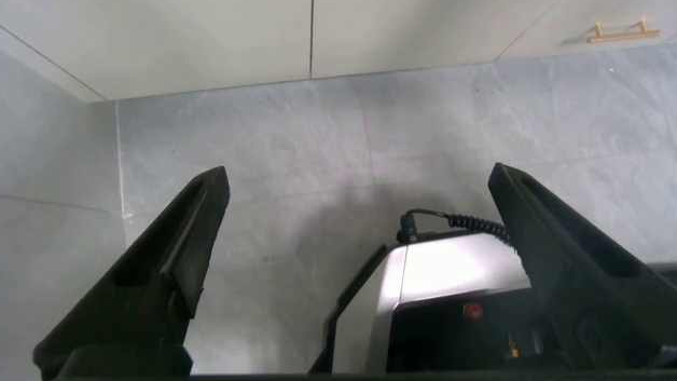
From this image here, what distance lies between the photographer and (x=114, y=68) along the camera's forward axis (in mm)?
570

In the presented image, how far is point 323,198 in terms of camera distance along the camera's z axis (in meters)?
0.828

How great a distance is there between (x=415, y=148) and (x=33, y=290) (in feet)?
2.550

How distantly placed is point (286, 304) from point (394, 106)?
537 mm

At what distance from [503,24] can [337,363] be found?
0.672 meters

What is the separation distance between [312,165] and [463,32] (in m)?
0.420

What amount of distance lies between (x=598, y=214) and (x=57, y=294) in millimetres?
1157

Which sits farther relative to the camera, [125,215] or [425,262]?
[125,215]

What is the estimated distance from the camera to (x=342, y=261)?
0.810 metres

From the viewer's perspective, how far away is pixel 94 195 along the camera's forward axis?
68.4cm

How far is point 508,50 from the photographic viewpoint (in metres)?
0.760

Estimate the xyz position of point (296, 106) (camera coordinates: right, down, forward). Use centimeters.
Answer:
(-9.8, -20.3, 84.7)

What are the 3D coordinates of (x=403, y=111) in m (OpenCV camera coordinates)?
(0.164, -0.195, 0.870)

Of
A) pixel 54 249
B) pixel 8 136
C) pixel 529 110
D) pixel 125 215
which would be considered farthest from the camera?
pixel 529 110

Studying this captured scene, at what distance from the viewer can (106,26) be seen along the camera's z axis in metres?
0.474

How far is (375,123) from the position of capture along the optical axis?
33.90 inches

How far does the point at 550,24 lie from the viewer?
67.9 centimetres

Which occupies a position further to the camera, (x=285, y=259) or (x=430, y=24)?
(x=285, y=259)

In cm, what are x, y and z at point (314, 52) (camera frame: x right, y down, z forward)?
(-4.2, -25.1, 63.7)

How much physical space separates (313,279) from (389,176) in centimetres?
30.1

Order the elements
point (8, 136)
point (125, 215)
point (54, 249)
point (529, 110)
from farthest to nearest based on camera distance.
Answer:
point (529, 110)
point (125, 215)
point (54, 249)
point (8, 136)

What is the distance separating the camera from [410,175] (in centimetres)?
85.1

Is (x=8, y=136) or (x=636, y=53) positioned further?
(x=636, y=53)
